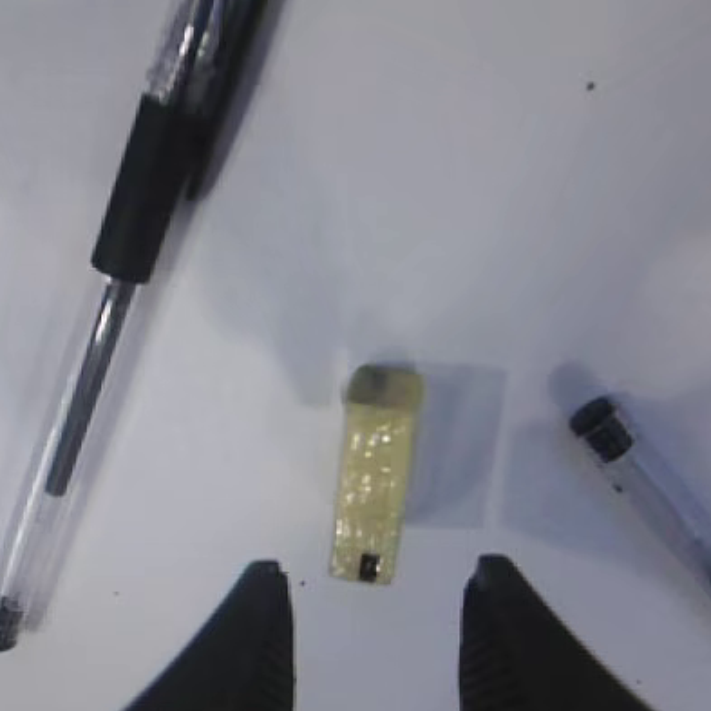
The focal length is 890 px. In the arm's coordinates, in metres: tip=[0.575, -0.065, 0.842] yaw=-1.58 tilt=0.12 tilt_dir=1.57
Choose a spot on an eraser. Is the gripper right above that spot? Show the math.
Eraser: at (379, 474)
Spot straight below the gripper: (387, 489)
Offset right in the picture ~ -0.001 m
Offset up in the picture ~ 0.003 m
Picture right, in the arm's axes = (cos(yaw), sin(yaw)) = (cos(-1.58), sin(-1.58)) = (-0.009, -1.000)
Picture up, in the arm's axes = (-sin(yaw), cos(yaw)) = (1.000, -0.009)
Move = offset right * picture right + offset up * picture up = -0.001 * (-0.009, -1.000) + 0.003 * (1.000, -0.009) = (0.003, 0.001) m
New position = tip + move = (0.575, -0.065) + (0.003, 0.001) = (0.578, -0.064) m
Length of the move = sqrt(0.003**2 + 0.001**2) = 0.003 m
Lined up (within 0.02 m)? 0.003 < 0.02, so yes
